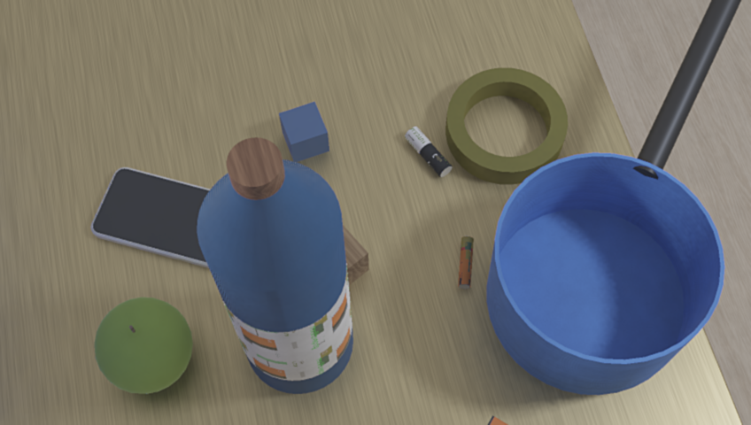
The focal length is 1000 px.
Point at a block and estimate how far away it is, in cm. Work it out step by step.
Position in the image: (305, 132)
Edges: (296, 107), (312, 156)
Apparent span = sqrt((312 - 296)**2 + (156 - 107)**2) = 52 px
Real span ~ 4.5 cm
Distance from the camera = focal length * real span / apparent span = 1000 * 4.5 / 52 = 86.5 cm
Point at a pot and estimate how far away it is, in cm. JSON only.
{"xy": [610, 253], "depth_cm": 84.4}
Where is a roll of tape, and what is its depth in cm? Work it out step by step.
Position in the image: (513, 88)
Edges: (447, 114), (564, 137)
Apparent span = sqrt((564 - 447)**2 + (137 - 114)**2) = 119 px
Real span ~ 10.4 cm
Distance from the camera = focal length * real span / apparent span = 1000 * 10.4 / 119 = 87.4 cm
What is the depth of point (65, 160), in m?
0.891
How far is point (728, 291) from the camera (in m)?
1.588
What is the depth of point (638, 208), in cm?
83.2
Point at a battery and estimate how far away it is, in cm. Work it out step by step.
Position in the image: (466, 262)
Edges: (464, 288), (467, 237)
Apparent span = sqrt((467 - 464)**2 + (288 - 237)**2) = 51 px
Real span ~ 4.5 cm
Distance from the camera = focal length * real span / apparent span = 1000 * 4.5 / 51 = 88.2 cm
